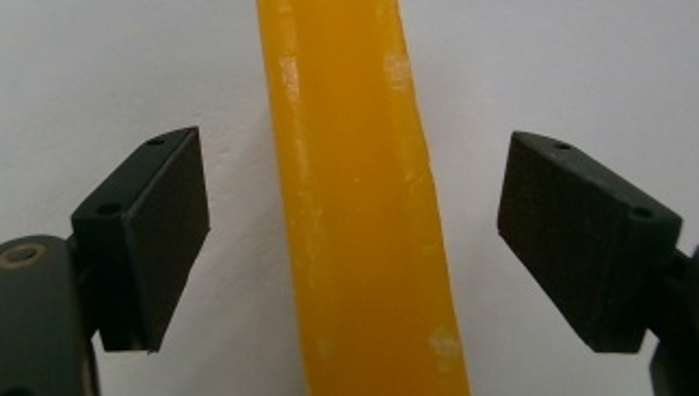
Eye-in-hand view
* **the spot at [191, 46] depth value (centimetres):** 16
* **depth at the spot at [485, 273] (centimetres):** 15
* **the spot at [533, 330] depth (from camera) (centimetres):** 15
